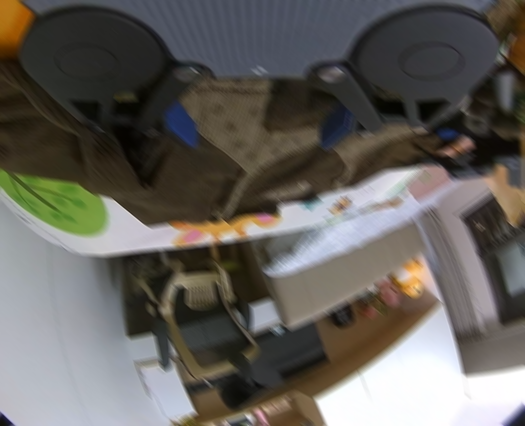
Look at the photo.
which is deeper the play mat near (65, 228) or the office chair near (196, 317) The office chair.
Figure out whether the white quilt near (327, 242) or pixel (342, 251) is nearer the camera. The white quilt near (327, 242).
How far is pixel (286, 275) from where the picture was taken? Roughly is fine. Approximately 1.4m.
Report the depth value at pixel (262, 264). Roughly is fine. Approximately 1.4m.
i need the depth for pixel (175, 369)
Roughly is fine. Approximately 1.2m.
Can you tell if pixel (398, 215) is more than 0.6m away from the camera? Yes.
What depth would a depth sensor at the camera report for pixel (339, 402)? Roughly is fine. Approximately 1.2m.
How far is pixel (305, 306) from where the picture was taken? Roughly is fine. Approximately 1.4m.
